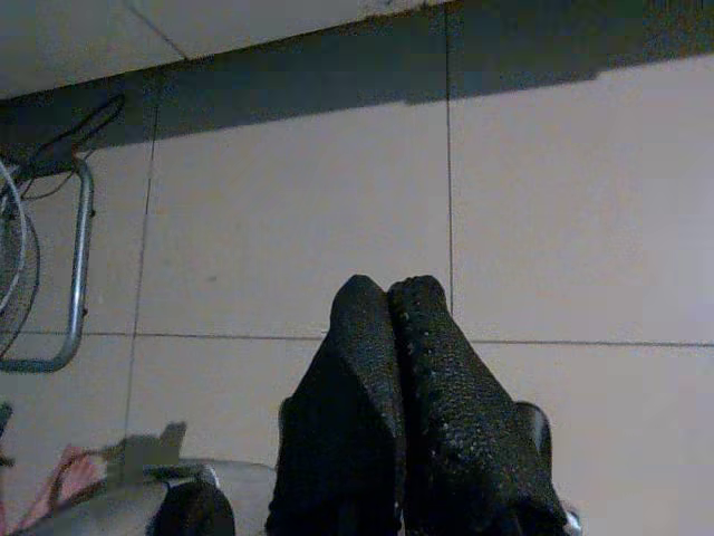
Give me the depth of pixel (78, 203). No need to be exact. 89 centimetres.
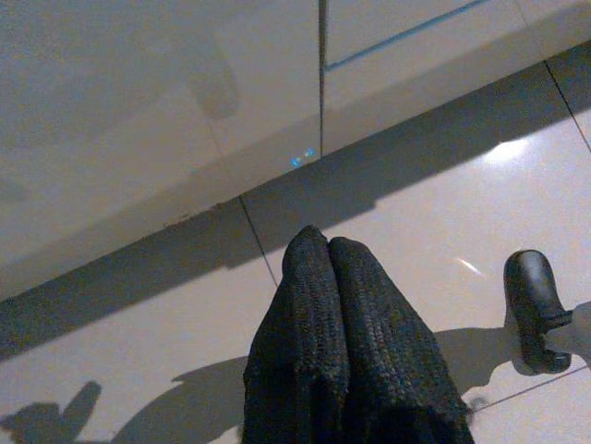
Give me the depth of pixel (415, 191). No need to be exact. 63 centimetres.
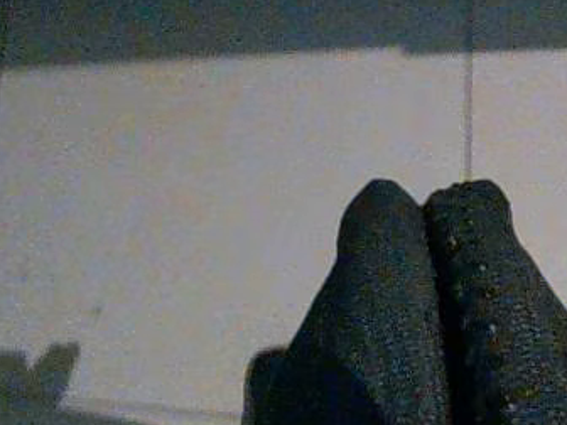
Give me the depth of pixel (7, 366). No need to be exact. 78 centimetres.
